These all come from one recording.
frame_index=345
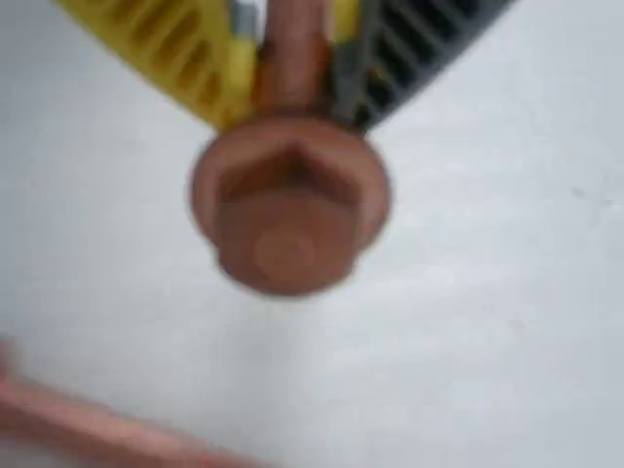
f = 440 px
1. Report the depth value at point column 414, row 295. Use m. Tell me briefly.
I'd say 0.205 meters.
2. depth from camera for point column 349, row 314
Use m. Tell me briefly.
0.210 meters or so.
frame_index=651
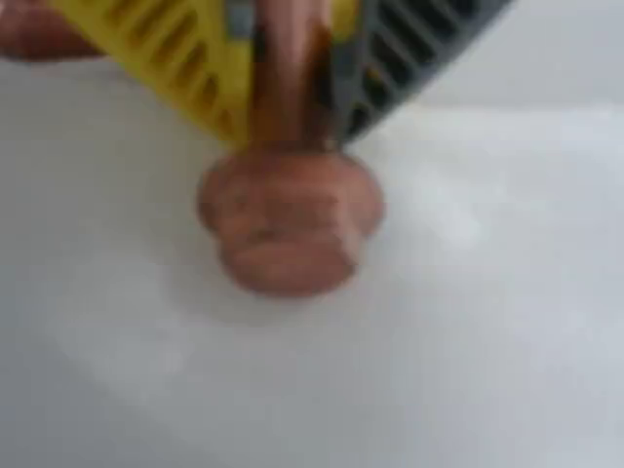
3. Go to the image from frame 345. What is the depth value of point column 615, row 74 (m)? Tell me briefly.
It's 0.161 meters away.
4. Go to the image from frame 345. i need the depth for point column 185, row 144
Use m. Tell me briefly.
0.173 meters from the camera.
